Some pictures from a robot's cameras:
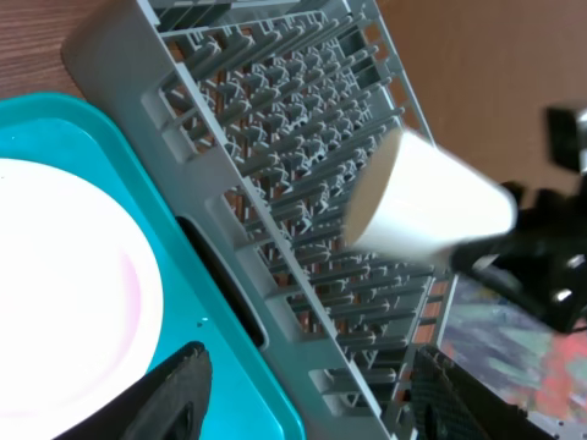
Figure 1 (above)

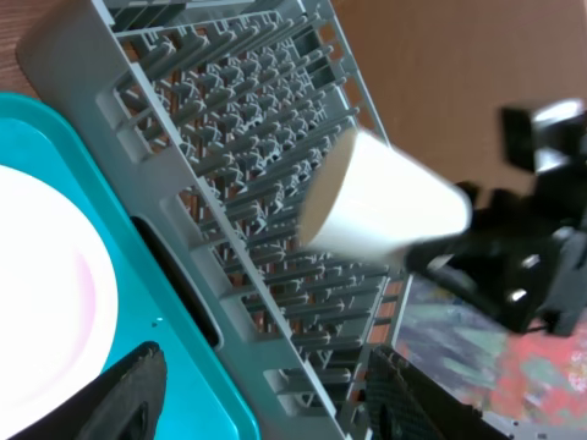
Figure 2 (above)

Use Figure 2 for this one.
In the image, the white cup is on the right.
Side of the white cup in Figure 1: right.
